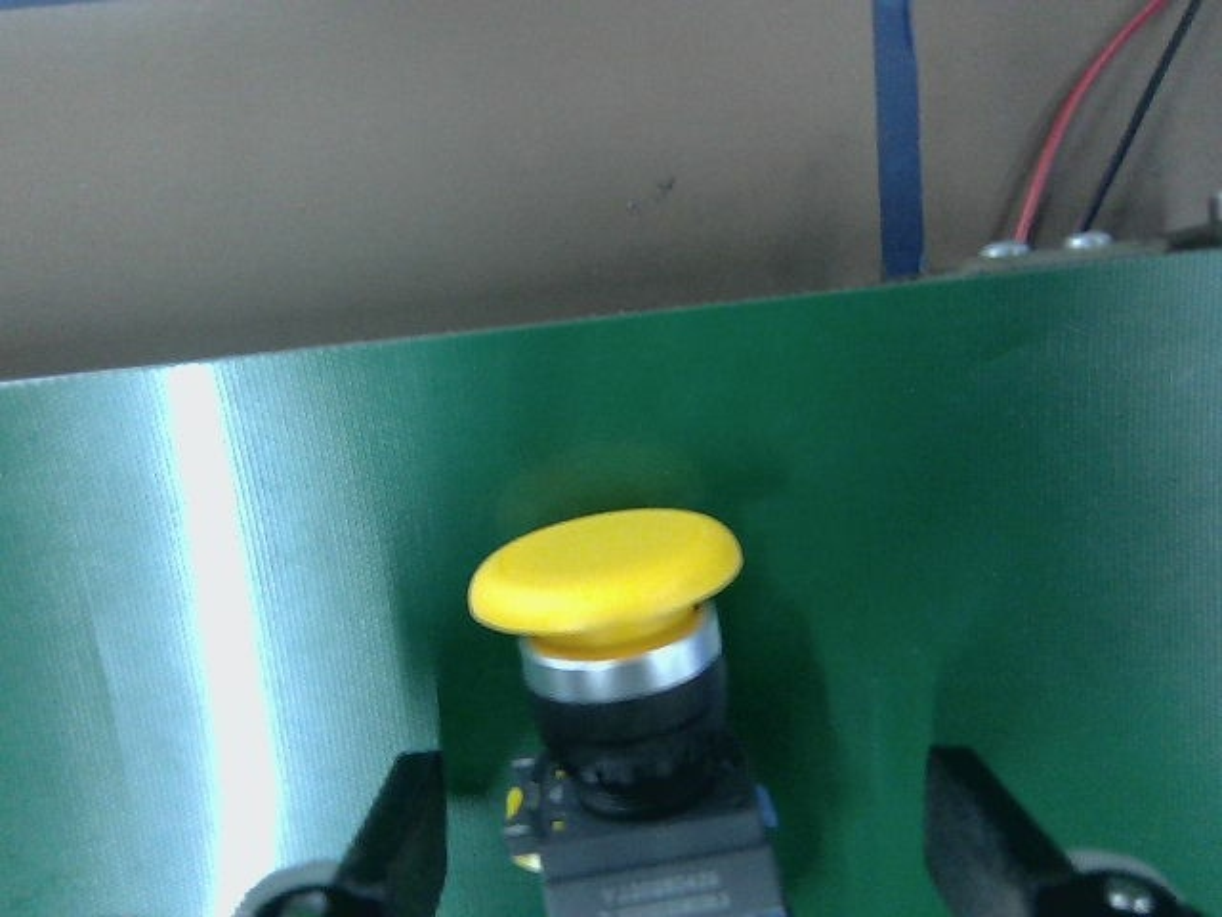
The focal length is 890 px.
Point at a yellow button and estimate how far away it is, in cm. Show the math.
Location: (608, 581)
Edge pixels: (477, 616), (740, 551)
Apparent size = sqrt((740 - 477)^2 + (616 - 551)^2) = 271 px
Physical size: about 4.3 cm
Distance from the camera = focal length * physical size / apparent size = 890 * 4.3 / 271 = 14.1 cm
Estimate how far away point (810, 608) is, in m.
0.154
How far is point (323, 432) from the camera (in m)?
0.148
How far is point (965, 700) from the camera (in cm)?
15.7
